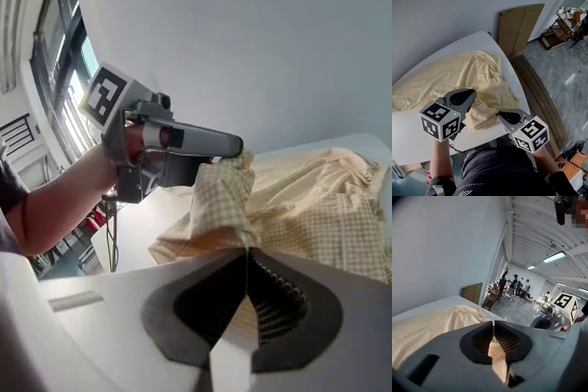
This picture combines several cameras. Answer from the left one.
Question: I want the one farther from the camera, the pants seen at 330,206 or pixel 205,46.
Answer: pixel 205,46

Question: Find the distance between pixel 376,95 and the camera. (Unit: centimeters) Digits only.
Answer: 26.2

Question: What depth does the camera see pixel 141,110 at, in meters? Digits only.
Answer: 0.164

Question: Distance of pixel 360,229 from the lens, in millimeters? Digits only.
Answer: 123

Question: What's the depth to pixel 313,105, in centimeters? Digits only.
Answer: 42.7

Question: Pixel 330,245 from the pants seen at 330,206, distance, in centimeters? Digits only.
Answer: 5.6

